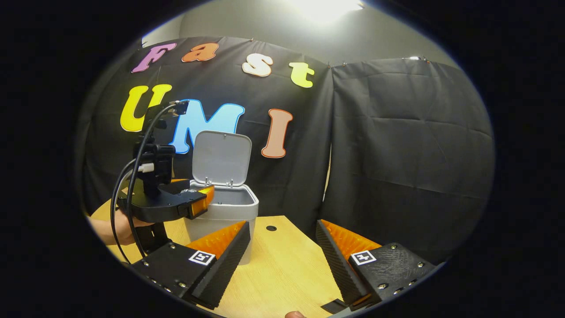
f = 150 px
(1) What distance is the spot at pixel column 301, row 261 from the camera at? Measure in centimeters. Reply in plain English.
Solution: The spot at pixel column 301, row 261 has a depth from the camera of 39.9 centimeters.
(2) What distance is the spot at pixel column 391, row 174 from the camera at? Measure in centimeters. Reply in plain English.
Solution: The spot at pixel column 391, row 174 has a depth from the camera of 54.0 centimeters.
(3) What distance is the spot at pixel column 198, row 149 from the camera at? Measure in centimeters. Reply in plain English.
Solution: The spot at pixel column 198, row 149 has a depth from the camera of 39.2 centimeters.
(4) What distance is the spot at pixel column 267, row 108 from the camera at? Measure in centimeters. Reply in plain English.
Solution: The spot at pixel column 267, row 108 has a depth from the camera of 69.2 centimeters.
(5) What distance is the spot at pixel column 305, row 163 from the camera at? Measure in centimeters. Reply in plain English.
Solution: The spot at pixel column 305, row 163 has a depth from the camera of 85.5 centimeters.
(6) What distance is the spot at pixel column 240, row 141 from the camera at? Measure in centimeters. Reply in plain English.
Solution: The spot at pixel column 240, row 141 has a depth from the camera of 45.0 centimeters.
